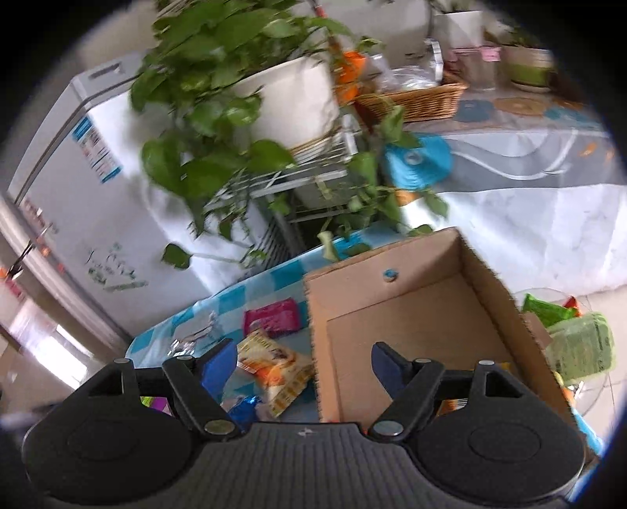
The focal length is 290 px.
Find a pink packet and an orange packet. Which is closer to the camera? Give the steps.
Pink packet: at (272, 315), depth ≈ 41.1 cm
Orange packet: at (274, 371), depth ≈ 28.7 cm
Comparison: 28.7 < 41.1
Closer: orange packet
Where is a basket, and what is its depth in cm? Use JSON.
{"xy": [423, 98], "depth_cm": 38.0}
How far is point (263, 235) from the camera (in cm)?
71.9
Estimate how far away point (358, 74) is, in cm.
38.8
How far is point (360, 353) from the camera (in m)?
0.313
